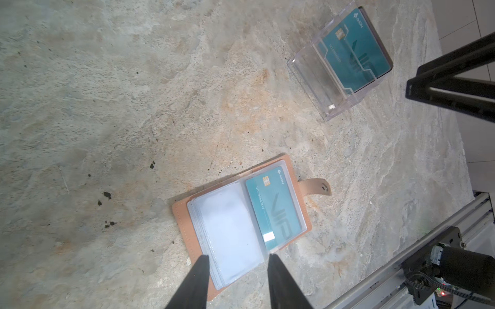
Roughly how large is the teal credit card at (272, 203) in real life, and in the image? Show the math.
Actual span ~ 8.8 cm
Edge pixels: (263, 173), (285, 242)
Apparent span = sqrt((285 - 263)**2 + (242 - 173)**2) = 72 px
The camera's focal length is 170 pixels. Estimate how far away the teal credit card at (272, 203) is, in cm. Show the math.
Depth = focal length * actual span / apparent span = 170 * 8.8 / 72 = 20.8 cm
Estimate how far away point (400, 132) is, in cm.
35.1
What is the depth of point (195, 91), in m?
0.206
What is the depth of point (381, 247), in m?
0.299
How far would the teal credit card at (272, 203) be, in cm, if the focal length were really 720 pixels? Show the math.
Depth = focal length * actual span / apparent span = 720 * 8.8 / 72 = 88.0 cm
